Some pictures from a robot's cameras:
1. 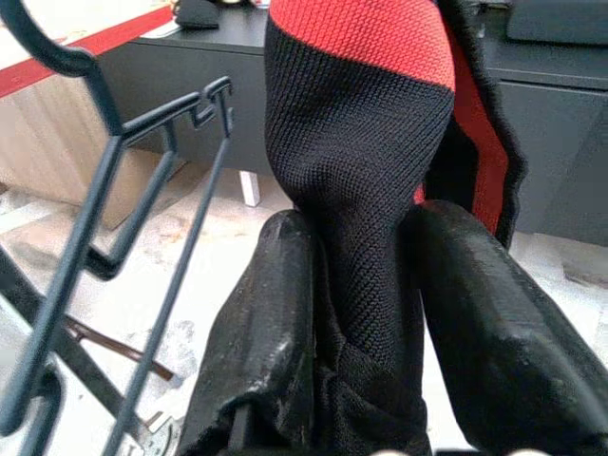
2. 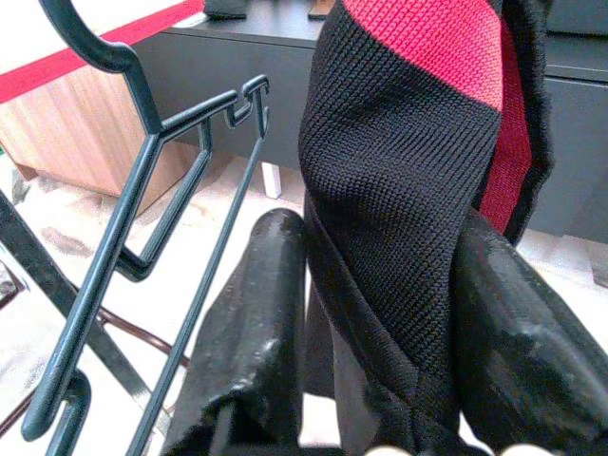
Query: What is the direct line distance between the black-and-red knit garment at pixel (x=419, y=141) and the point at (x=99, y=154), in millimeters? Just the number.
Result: 1161
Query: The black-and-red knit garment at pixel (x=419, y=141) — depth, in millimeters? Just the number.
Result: 72
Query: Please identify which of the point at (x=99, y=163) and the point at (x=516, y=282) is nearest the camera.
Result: point at (x=516, y=282)
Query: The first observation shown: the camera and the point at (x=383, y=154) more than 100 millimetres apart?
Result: no
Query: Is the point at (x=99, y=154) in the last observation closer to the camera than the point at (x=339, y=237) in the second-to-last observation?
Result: no
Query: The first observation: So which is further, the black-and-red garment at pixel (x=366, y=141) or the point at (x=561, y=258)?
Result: point at (x=561, y=258)
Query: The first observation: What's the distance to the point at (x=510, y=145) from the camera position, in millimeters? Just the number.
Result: 103
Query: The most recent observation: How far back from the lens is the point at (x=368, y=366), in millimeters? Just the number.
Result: 76
